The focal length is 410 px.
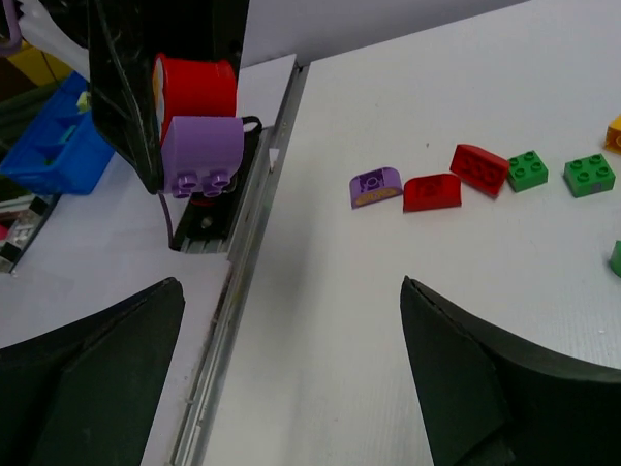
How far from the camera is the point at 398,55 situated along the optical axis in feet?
2.081

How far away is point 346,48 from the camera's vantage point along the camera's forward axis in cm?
73.3

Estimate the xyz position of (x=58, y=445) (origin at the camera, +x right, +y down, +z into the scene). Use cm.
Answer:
(-4.8, 4.0, 7.5)

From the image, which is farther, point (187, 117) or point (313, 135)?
point (313, 135)

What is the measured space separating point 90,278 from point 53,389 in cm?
64.1

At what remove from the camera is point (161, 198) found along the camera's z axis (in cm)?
64.9

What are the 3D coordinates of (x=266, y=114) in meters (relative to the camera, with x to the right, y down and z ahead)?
(-0.074, -0.199, 0.681)

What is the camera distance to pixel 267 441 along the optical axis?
0.382 meters

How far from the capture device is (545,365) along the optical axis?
0.072 metres

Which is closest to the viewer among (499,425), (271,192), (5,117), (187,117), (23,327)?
(499,425)

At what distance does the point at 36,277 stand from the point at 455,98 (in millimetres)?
739

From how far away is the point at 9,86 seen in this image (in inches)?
132.80

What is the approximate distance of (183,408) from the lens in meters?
0.436

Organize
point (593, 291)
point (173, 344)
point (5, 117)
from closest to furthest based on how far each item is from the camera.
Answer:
1. point (173, 344)
2. point (593, 291)
3. point (5, 117)

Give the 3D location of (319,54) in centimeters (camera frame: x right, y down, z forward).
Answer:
(1.7, -33.1, 75.4)

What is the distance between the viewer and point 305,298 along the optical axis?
0.455 meters

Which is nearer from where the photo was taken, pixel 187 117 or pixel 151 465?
pixel 187 117

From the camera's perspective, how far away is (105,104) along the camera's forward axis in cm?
23.5

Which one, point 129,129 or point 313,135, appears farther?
point 313,135

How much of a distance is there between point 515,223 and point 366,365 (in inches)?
8.02

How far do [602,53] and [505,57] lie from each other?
0.106 m

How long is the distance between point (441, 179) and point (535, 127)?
126 mm

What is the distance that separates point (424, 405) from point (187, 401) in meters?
0.386
